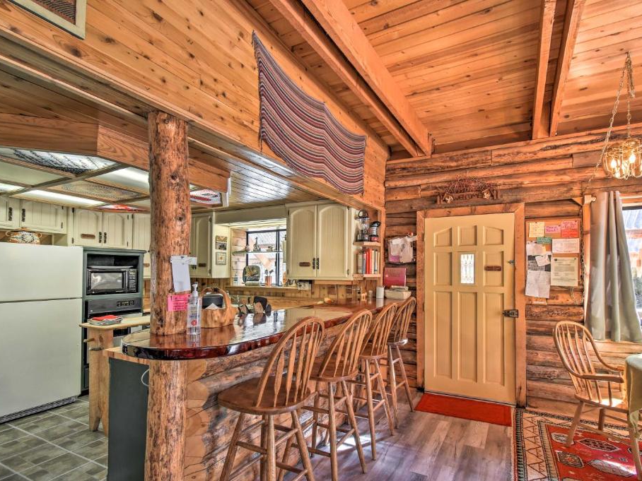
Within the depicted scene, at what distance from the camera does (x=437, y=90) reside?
3.36 metres

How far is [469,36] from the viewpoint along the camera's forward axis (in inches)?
103

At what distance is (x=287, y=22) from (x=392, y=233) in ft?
9.00

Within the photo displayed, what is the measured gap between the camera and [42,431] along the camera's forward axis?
10.8 ft

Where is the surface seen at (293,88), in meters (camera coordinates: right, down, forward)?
(-0.20, -1.08, 2.70)

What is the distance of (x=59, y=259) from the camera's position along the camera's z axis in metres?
3.95

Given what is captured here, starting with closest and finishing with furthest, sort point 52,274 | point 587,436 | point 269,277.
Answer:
1. point 587,436
2. point 52,274
3. point 269,277

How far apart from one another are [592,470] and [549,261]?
184 cm

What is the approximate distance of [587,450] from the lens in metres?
2.81

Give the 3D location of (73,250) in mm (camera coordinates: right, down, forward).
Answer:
(-2632, 106, 4084)

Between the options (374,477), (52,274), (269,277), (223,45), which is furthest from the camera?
(269,277)

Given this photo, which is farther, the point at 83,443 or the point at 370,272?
the point at 370,272

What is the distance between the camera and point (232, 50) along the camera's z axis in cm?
212

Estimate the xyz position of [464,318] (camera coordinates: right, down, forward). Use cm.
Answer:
(156, 84, 404)

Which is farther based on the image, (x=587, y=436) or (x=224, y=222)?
(x=224, y=222)

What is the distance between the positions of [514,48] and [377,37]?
3.34ft

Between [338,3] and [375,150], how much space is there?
223 cm

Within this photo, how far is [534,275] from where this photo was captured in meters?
3.73

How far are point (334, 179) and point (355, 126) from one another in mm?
805

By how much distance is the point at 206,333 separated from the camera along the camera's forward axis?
6.77 feet

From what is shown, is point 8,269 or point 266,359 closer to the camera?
point 266,359

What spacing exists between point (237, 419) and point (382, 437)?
1444mm

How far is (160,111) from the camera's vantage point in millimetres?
1785
